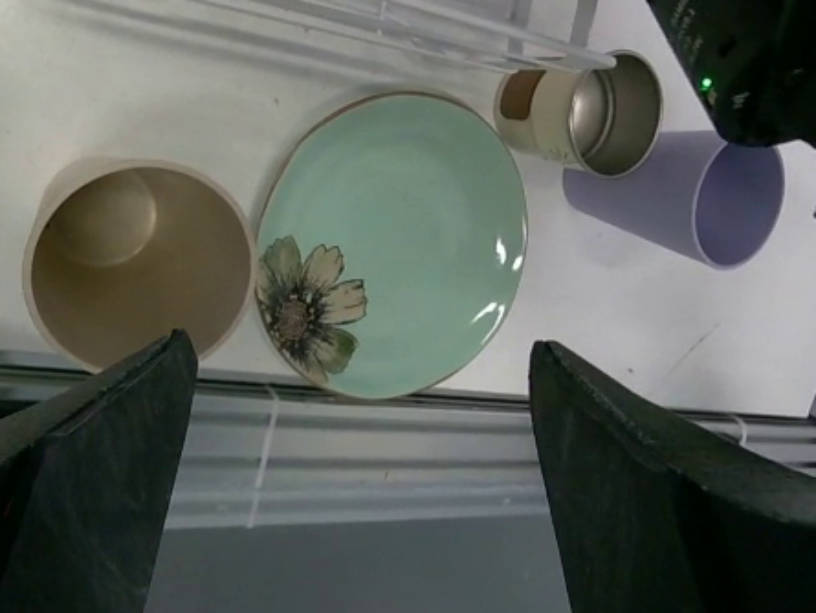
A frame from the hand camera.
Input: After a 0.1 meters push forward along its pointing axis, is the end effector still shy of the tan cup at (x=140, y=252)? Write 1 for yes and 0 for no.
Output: 1
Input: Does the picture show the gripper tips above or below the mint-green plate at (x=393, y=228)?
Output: below
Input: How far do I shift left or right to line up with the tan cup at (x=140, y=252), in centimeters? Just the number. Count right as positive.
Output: -13.2
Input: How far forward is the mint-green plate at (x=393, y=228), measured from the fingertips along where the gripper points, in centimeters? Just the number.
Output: 23.2
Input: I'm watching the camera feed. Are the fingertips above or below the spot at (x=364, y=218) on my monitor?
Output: below
